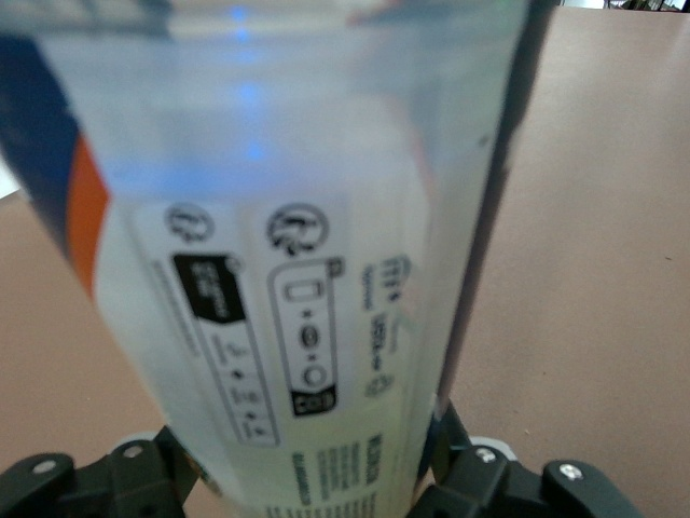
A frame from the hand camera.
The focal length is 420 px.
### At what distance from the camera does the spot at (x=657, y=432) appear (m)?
~0.209 meters

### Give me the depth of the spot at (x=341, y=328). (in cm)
~6.9 centimeters

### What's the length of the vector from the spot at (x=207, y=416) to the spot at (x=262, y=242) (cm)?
~4.2 centimeters

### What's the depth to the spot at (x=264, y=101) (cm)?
~5.2 centimeters

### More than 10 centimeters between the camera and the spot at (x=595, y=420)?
Yes

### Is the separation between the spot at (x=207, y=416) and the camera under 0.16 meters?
Yes

